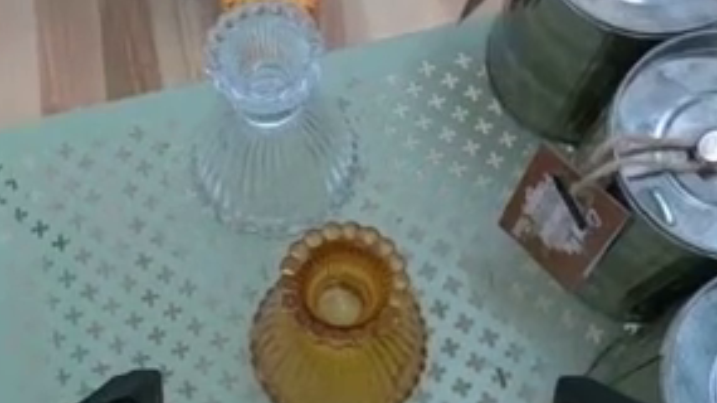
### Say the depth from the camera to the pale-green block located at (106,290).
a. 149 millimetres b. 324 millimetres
b

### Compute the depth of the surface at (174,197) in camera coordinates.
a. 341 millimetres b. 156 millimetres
a

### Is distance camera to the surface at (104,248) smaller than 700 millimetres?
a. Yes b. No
a

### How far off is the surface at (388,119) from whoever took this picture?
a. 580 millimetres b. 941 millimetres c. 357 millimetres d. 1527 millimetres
c

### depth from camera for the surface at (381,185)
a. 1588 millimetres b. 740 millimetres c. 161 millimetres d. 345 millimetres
d

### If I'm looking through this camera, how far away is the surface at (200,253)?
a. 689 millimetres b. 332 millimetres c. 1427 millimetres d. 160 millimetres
b

